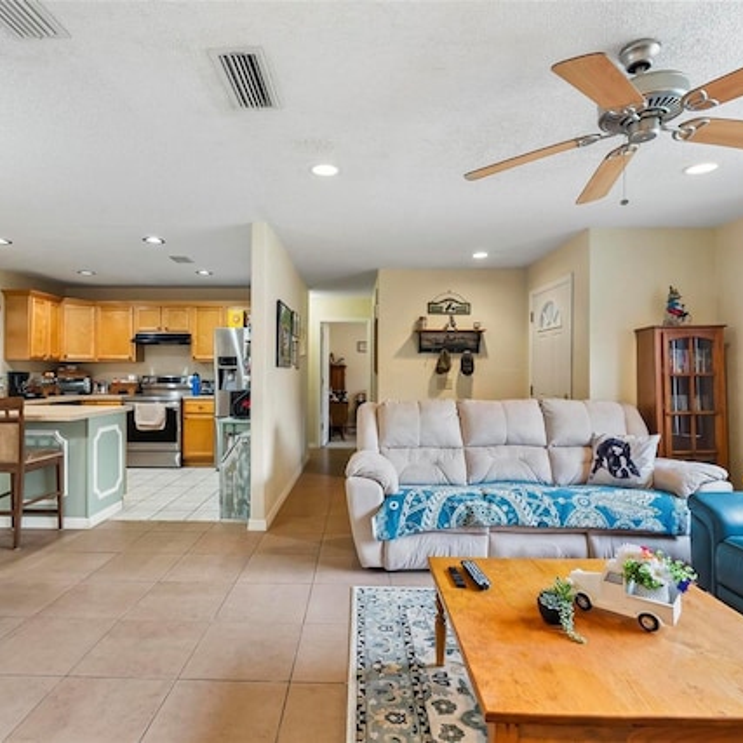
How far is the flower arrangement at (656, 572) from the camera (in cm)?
151.7
